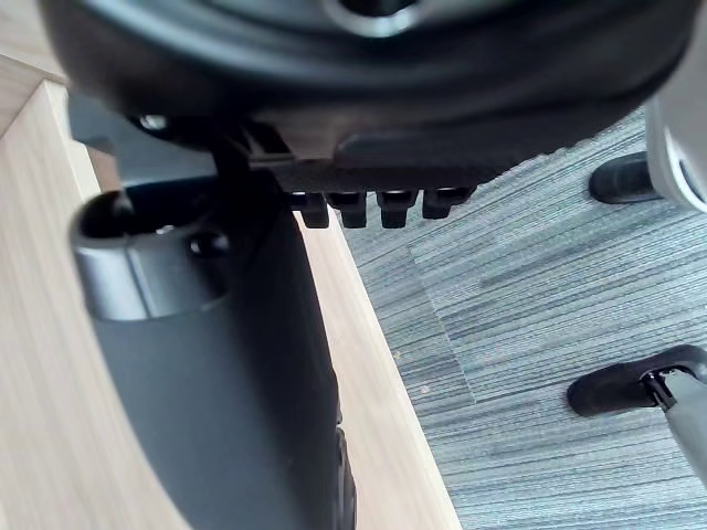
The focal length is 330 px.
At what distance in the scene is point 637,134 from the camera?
489 mm

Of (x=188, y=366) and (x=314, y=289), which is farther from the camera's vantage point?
(x=314, y=289)

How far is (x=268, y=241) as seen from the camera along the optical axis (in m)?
0.061

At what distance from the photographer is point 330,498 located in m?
0.079

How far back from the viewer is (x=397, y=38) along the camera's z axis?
39 mm

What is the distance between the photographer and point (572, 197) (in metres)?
0.529

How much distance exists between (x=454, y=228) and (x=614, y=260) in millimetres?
247

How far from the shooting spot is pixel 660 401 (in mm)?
461

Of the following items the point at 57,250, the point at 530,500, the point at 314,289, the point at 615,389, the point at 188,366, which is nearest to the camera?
the point at 188,366

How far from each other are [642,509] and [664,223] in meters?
0.449

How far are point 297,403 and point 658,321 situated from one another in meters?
0.631

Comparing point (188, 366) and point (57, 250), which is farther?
point (57, 250)

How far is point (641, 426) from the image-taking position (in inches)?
20.11

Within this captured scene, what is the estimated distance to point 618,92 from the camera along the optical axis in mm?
47

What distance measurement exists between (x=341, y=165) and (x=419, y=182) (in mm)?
23

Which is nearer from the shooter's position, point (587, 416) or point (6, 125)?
point (6, 125)

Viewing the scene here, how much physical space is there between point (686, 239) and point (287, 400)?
2.101 ft

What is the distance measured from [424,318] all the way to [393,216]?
537 millimetres

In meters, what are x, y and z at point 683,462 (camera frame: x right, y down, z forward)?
(0.491, 0.290, 0.490)

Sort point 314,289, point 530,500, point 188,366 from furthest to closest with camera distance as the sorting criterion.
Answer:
point 530,500
point 314,289
point 188,366

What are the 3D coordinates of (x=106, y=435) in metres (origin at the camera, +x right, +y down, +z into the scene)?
(-0.203, 0.132, 0.266)

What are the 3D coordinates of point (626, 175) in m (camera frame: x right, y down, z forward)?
(0.382, -0.137, 0.473)

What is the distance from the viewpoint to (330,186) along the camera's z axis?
0.255ft
